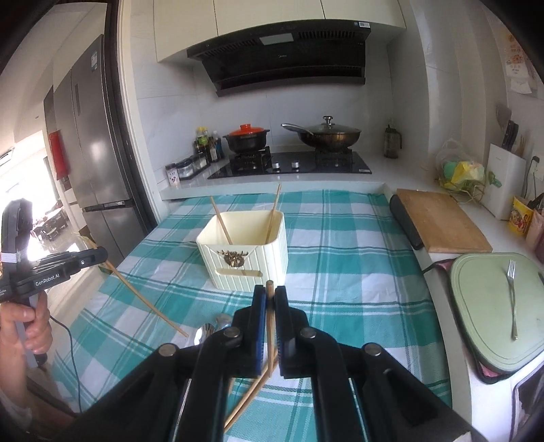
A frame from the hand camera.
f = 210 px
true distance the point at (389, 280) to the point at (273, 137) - 1.13 meters.
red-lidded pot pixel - (246, 137)
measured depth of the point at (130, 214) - 1.00 meters.
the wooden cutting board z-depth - 0.40 meters.
